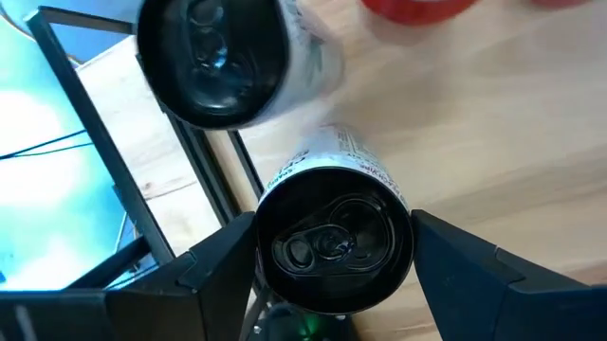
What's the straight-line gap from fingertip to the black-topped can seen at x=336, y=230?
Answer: 0.7 cm
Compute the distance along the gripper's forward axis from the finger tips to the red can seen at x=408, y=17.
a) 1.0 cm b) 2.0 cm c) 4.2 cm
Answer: c
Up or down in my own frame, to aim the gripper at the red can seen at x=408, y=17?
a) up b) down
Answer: a
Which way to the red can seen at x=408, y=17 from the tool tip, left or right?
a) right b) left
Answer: a
